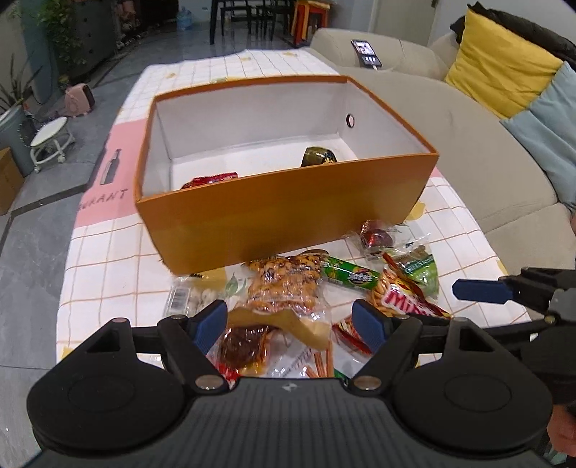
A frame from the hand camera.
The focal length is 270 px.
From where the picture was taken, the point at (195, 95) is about 12 inches away.
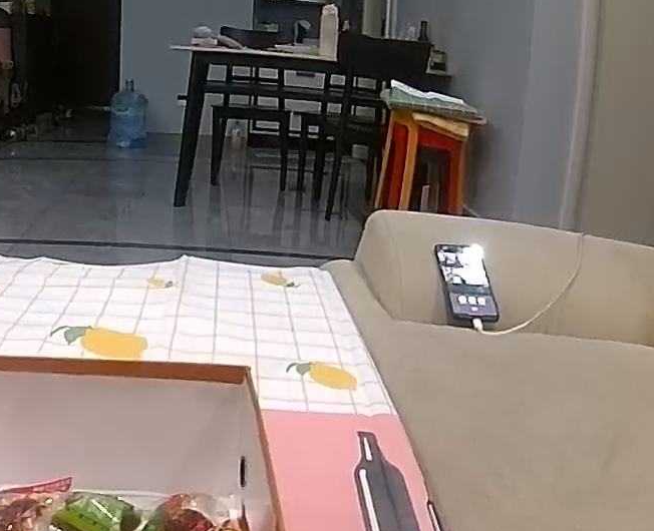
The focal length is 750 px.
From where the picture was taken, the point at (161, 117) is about 199 inches away.
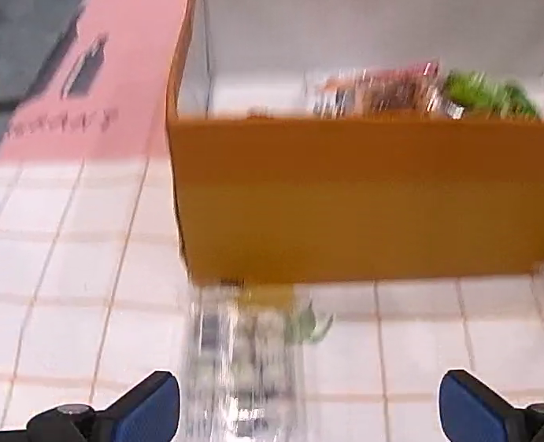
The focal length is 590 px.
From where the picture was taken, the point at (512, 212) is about 11 inches away.
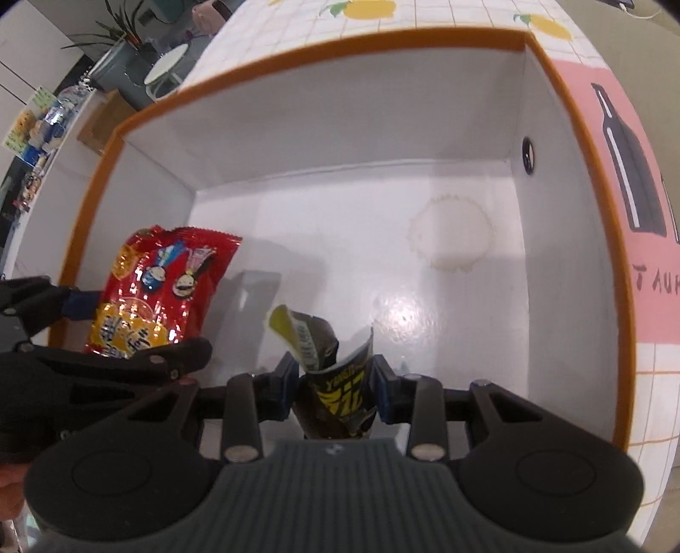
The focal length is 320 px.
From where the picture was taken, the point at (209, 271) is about 7 inches away.
